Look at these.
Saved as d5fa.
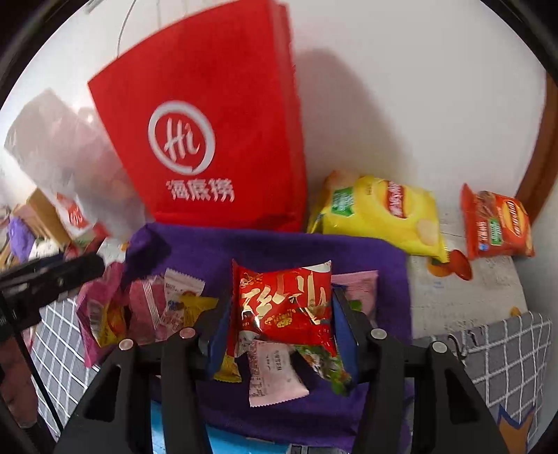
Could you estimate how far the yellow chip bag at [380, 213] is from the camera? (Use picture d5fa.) about 242 millimetres
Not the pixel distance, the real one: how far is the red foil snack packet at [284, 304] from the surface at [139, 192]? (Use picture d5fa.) about 275 millimetres
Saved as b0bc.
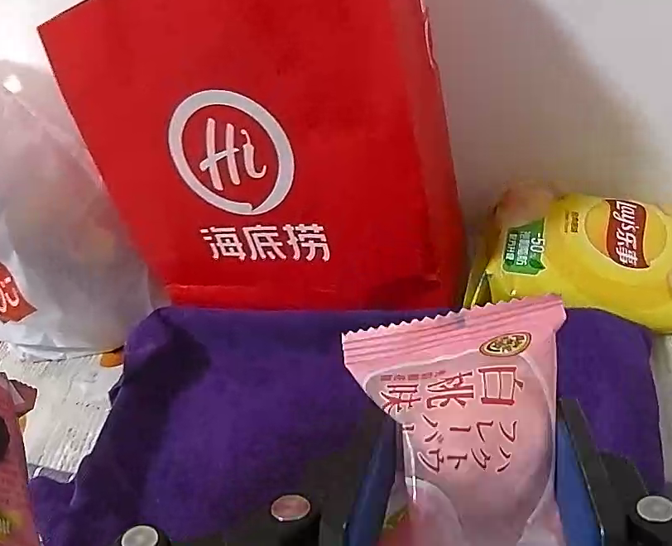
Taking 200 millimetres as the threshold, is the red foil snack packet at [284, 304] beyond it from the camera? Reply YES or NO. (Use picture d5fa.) NO
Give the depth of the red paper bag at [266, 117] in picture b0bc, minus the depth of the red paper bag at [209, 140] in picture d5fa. 87 millimetres
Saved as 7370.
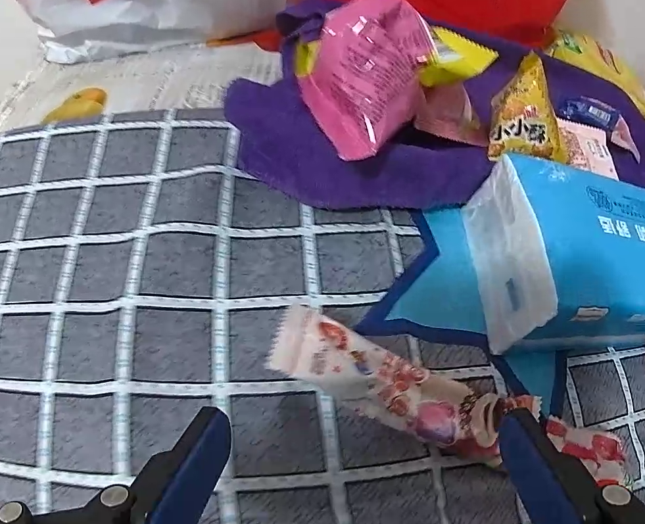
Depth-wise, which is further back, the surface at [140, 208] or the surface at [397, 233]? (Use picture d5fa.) the surface at [140, 208]
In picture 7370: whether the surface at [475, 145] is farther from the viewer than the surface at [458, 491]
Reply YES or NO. YES
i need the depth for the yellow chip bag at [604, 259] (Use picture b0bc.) about 301 millimetres
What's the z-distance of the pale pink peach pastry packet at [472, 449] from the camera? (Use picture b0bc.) about 99 millimetres
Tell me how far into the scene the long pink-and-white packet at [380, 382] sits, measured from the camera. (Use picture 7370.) about 133 millimetres
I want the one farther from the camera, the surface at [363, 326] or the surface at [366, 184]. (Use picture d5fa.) the surface at [366, 184]
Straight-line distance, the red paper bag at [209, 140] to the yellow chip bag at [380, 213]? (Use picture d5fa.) about 207 millimetres
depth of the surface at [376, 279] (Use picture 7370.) about 191 millimetres
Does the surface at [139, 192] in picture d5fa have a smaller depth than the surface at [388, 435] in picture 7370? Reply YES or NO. NO
